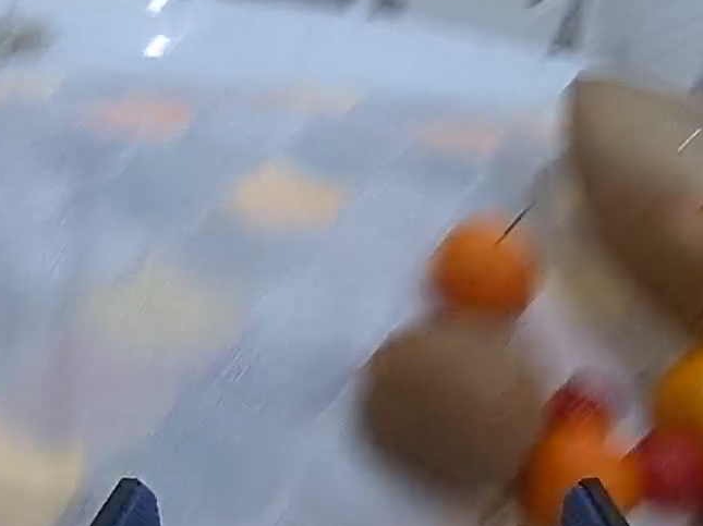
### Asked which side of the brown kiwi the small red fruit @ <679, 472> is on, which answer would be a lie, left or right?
Left.

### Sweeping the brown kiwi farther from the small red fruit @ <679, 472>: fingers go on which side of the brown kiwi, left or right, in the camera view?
Right.

